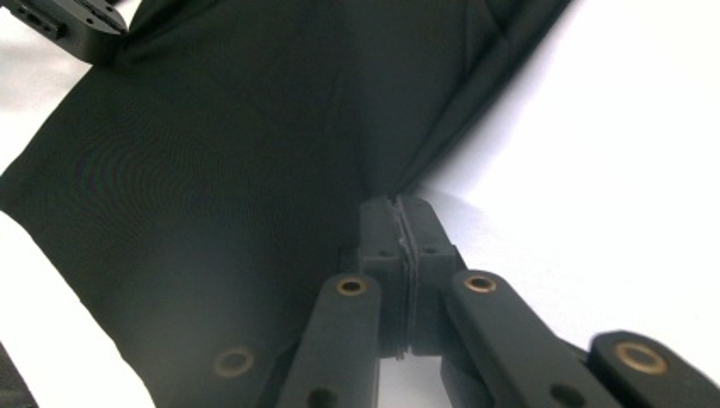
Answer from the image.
### I'm wondering how far pixel (172, 303) is from the cloth at (236, 145).
(A) 10.3 centimetres
(B) 7.2 centimetres
(C) 14.8 centimetres
(D) 21.1 centimetres
B

### Is the cloth at (236, 145) nearer the camera than pixel (172, 303) is?
(A) No
(B) Yes
A

### how far past pixel (208, 306) is pixel (255, 150), depth-wise
(A) 3.2 centimetres
(B) 2.0 centimetres
A

